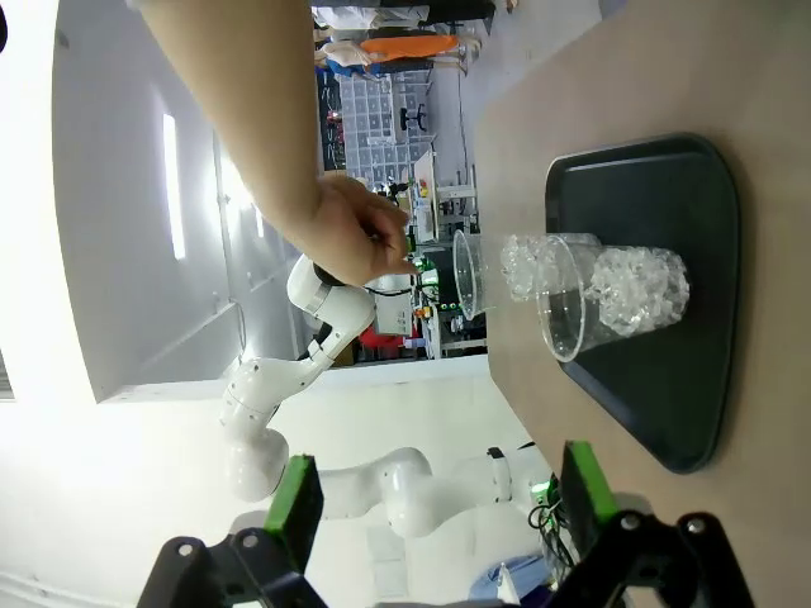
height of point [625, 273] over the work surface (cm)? roughly 6.2 cm
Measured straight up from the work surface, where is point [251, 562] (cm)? roughly 27.5 cm
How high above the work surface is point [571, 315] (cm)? roughly 8.6 cm
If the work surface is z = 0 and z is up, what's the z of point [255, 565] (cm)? roughly 27.4 cm
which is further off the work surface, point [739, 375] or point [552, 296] point [552, 296]
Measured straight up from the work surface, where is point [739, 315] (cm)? roughly 0.0 cm
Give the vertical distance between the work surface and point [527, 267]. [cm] roughly 11.3 cm
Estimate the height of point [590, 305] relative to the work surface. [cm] roughly 9.2 cm
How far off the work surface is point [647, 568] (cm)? roughly 18.6 cm
